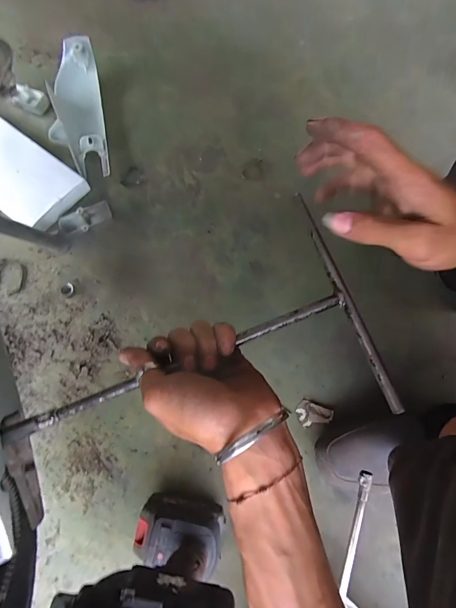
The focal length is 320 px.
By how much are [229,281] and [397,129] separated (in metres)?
0.525

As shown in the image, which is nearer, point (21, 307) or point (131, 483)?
point (131, 483)

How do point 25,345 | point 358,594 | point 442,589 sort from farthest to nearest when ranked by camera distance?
1. point 25,345
2. point 358,594
3. point 442,589

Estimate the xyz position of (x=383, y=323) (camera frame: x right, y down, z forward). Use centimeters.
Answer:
(29.6, 3.8, 61.2)

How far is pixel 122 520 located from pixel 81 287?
38.2 centimetres

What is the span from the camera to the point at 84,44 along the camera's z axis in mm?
690

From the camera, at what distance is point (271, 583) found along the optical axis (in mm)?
187

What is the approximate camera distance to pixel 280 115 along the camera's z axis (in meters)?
0.692

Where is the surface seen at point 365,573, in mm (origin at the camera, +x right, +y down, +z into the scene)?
(201, 393, 470)

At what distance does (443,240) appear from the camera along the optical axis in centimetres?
21.8

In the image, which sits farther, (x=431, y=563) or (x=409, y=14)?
(x=409, y=14)

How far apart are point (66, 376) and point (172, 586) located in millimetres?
367

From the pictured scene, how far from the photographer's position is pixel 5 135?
610 mm

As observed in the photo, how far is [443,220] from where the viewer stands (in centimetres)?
21.9

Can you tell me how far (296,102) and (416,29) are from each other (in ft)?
1.252

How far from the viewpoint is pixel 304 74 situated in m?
0.743

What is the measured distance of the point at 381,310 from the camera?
0.614 meters

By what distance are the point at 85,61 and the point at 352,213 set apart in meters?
0.766

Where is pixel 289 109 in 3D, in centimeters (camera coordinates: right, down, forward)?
(13.5, -42.3, 70.0)

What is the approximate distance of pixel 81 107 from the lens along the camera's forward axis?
2.289ft

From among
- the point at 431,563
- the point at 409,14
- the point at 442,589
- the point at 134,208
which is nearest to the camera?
the point at 442,589

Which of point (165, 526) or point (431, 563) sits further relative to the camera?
point (165, 526)

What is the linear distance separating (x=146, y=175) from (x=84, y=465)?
0.542 m
